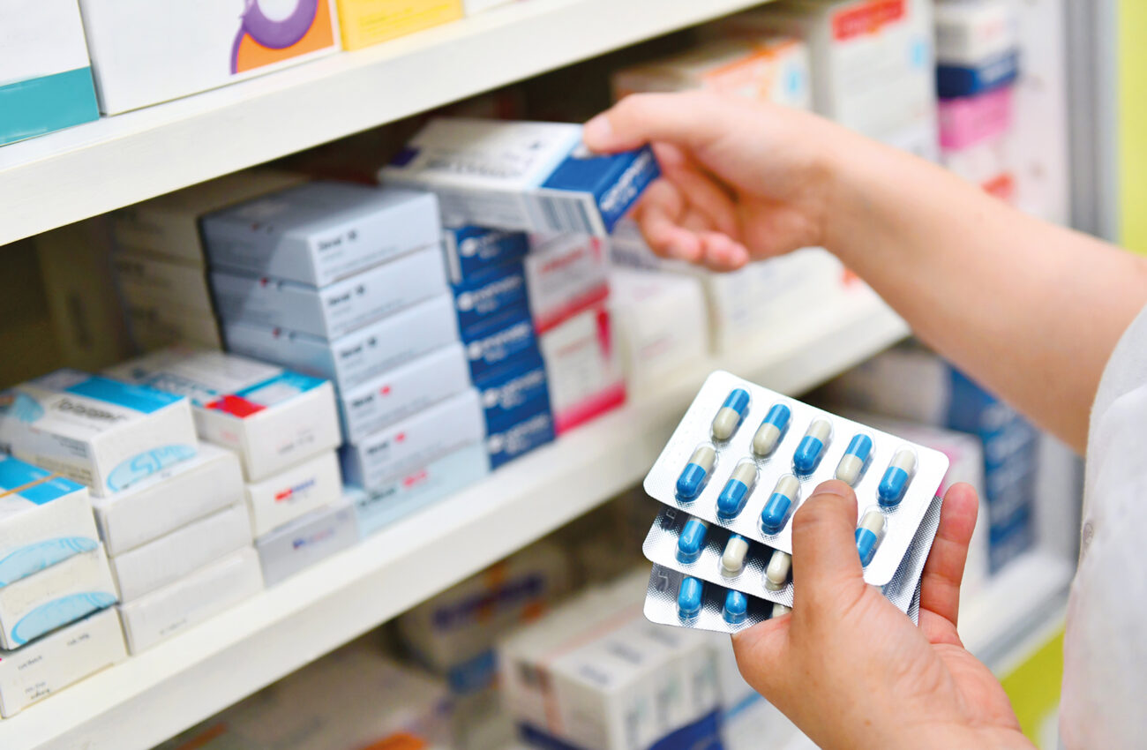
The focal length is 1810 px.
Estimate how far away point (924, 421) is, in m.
1.066
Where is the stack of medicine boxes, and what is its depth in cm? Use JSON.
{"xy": [356, 329], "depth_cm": 72.5}
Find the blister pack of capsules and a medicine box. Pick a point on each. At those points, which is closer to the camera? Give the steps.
Blister pack of capsules: pixel (760, 500), depth ≈ 62.9 cm
Medicine box: pixel (520, 176), depth ≈ 73.1 cm
Comparison: 62.9 < 73.1
Answer: blister pack of capsules
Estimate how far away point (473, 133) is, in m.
0.775
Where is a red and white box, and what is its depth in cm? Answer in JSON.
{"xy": [581, 368], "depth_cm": 82.1}
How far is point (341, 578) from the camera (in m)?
0.716
